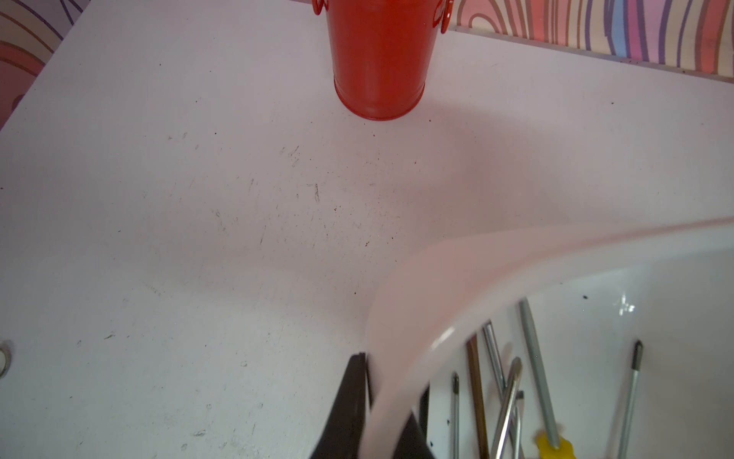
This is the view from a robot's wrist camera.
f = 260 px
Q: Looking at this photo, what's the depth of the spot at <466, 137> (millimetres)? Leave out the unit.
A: 246
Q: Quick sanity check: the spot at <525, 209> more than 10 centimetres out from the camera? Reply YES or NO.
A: YES
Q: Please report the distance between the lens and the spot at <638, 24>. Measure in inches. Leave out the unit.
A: 10.6
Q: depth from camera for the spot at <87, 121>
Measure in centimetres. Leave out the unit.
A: 24.5
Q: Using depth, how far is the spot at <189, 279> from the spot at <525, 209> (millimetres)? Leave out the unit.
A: 288
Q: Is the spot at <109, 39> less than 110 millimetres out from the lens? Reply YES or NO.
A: NO
